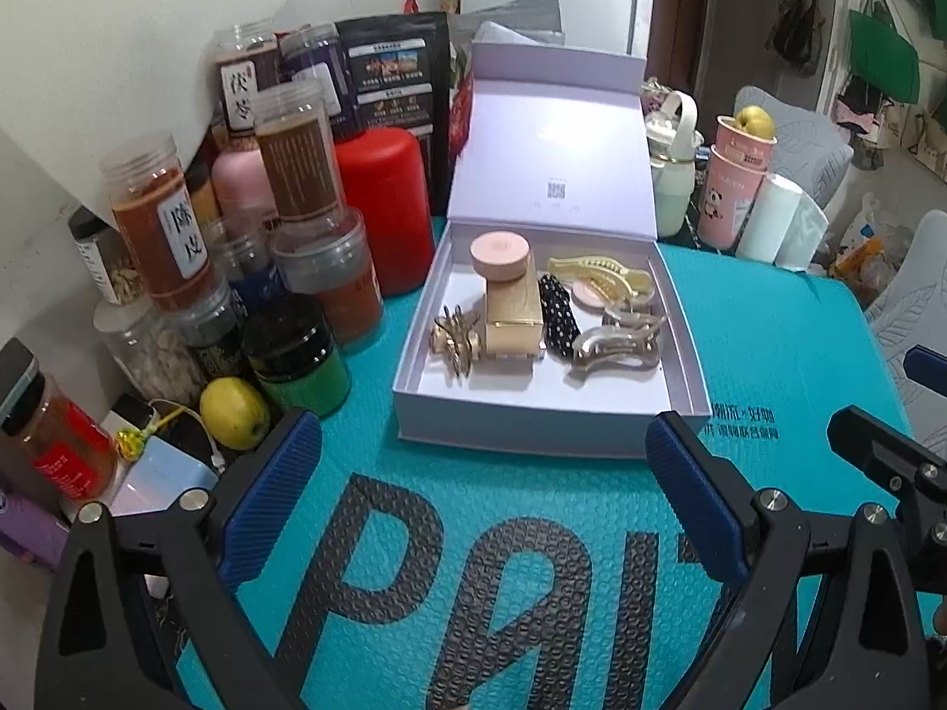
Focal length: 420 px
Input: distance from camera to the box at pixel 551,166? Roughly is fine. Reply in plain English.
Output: The distance from the camera to the box at pixel 551,166 is 446 millimeters.
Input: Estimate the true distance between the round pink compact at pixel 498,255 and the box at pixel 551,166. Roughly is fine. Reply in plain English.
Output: The vector from the round pink compact at pixel 498,255 to the box at pixel 551,166 has a length of 160 millimeters.
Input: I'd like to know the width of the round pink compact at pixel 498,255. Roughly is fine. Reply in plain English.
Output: The physical width of the round pink compact at pixel 498,255 comes out to 47 millimeters.
